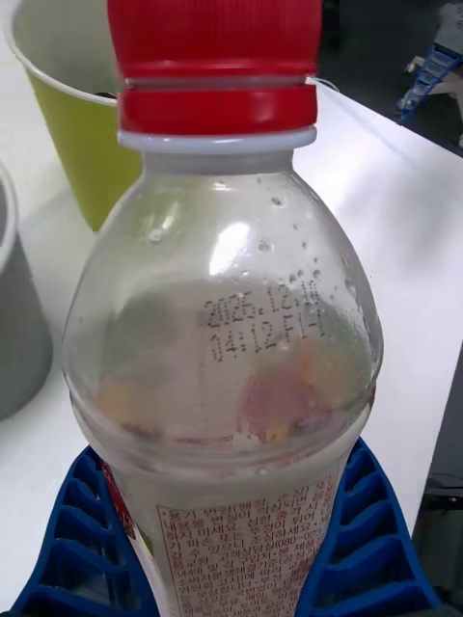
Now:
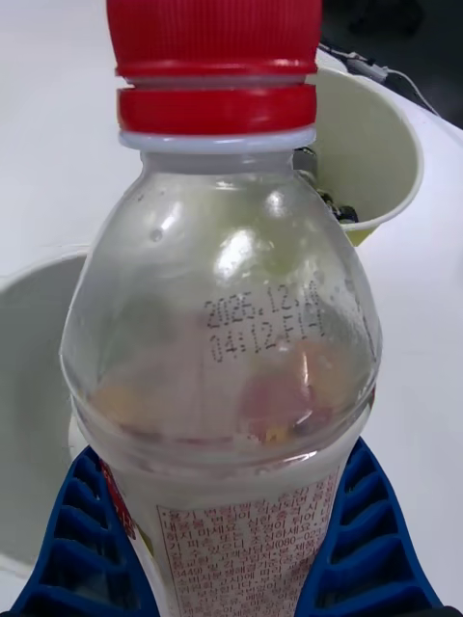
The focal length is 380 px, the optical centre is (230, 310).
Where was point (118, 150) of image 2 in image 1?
out of view
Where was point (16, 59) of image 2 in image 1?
out of view
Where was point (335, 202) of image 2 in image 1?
hidden
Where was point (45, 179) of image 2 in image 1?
out of view
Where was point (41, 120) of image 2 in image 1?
out of view
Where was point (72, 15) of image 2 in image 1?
out of view
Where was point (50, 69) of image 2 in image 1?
out of view
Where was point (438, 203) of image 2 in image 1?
[321, 156]
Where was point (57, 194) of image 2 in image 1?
out of view
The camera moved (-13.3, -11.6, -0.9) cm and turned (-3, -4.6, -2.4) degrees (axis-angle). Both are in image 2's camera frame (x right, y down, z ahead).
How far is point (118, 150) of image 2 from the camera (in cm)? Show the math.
In image 1: out of view, so can't triangulate
Depth by eye: about 60.4 cm
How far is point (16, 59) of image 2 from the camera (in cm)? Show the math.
In image 1: out of view, so can't triangulate
Depth by eye: about 65.9 cm
